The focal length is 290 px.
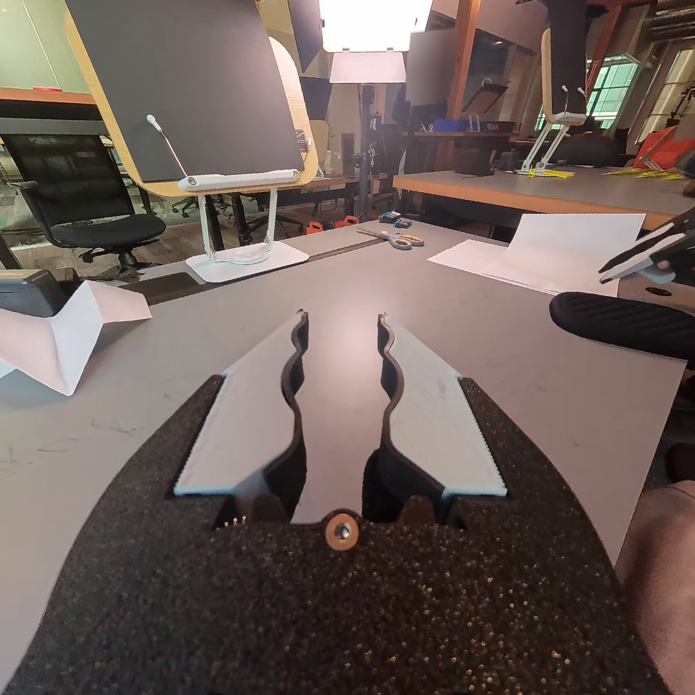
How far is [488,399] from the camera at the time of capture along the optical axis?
0.087m

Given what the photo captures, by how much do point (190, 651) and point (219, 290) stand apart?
0.531m

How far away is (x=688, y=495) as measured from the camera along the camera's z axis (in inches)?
9.60

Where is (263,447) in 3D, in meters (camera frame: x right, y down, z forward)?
(-0.021, 0.025, 0.072)

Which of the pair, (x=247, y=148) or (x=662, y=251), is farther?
(x=247, y=148)

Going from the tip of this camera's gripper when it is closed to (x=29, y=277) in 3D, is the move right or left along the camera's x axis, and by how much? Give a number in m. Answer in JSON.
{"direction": "left", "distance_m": 0.435}

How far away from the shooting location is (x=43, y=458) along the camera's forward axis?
246 mm

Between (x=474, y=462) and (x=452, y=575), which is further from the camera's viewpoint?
(x=474, y=462)

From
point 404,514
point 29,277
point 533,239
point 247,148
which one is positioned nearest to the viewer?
point 404,514

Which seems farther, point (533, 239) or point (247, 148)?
point (533, 239)

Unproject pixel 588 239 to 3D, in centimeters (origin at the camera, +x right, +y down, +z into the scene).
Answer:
(50.6, -22.7, 61.4)

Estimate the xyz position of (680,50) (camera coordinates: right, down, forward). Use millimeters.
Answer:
(5443, -4852, 4763)

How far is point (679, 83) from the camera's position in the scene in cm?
486.5

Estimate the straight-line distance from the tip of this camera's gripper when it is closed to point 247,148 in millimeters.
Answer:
515

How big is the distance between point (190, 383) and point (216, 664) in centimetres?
32.3

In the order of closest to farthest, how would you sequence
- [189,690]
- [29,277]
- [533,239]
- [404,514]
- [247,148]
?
1. [189,690]
2. [404,514]
3. [29,277]
4. [247,148]
5. [533,239]

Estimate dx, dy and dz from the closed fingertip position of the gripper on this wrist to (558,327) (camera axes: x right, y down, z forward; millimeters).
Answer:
(307, -15, 272)

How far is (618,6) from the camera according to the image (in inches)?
188.78

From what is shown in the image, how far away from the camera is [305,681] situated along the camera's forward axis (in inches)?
1.47

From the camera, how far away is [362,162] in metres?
0.824

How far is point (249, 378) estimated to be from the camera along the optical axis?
0.094 meters

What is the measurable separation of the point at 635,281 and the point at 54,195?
8.517ft

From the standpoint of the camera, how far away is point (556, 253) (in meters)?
0.652

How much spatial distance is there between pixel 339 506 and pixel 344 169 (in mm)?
2353

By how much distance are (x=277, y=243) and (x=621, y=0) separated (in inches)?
311.76

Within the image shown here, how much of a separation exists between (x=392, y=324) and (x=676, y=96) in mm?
8454

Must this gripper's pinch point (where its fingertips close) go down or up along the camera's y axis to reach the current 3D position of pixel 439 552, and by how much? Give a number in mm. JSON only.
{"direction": "down", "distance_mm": 49}
